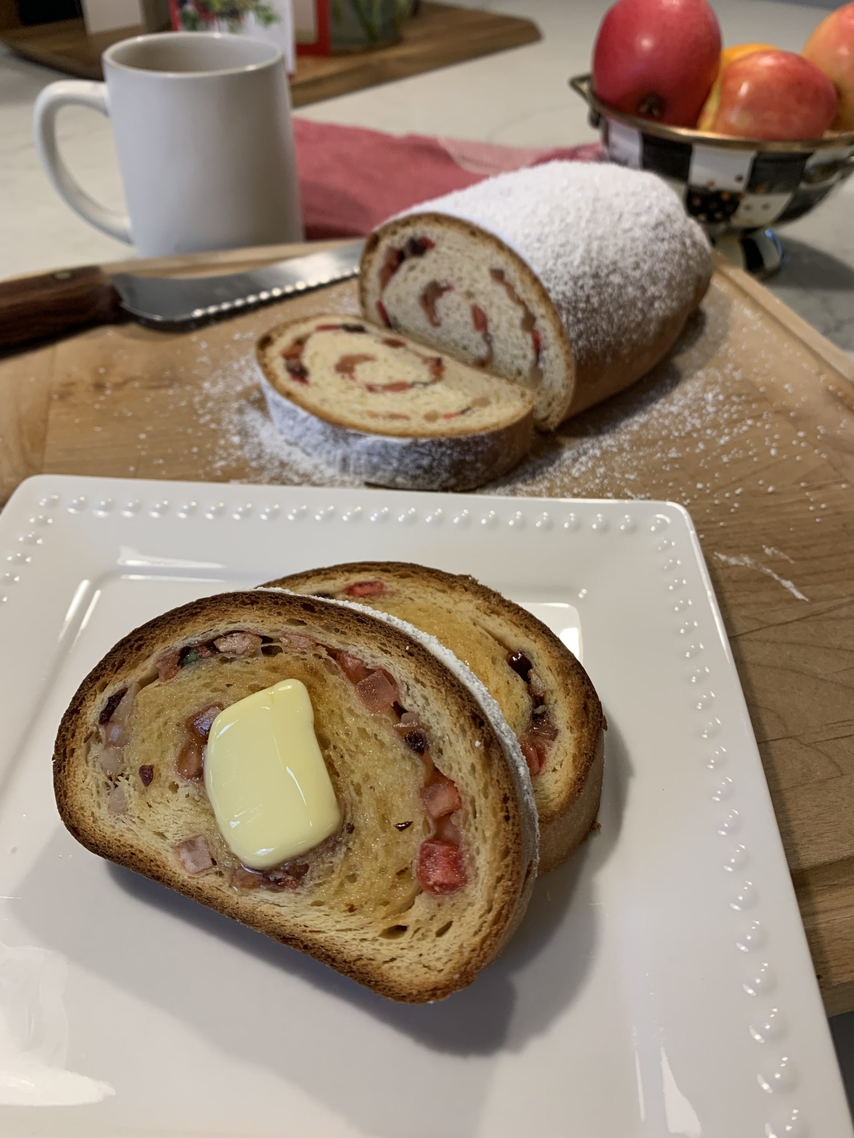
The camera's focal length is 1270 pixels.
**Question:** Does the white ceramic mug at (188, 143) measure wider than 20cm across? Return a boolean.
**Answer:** False

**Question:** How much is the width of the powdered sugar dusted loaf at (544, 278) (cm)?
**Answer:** 10.6

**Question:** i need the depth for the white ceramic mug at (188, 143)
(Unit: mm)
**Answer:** 544

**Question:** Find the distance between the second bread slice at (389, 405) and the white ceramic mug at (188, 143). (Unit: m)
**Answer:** 0.155

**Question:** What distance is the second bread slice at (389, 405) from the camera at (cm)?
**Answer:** 49.6

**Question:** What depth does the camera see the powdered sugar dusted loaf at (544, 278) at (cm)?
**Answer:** 48.9

